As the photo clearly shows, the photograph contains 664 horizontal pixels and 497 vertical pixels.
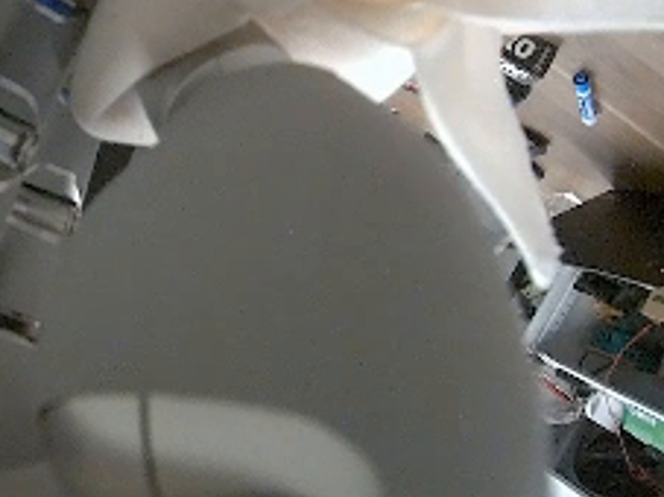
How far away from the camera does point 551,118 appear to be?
116.6cm

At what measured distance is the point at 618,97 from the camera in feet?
3.147

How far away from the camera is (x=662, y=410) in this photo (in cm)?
261.4

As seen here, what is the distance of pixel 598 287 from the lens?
3090 mm

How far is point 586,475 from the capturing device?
2.859 m

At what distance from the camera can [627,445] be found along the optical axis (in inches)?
110.01

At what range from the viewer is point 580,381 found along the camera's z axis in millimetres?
2862

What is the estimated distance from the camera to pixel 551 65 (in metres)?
0.939
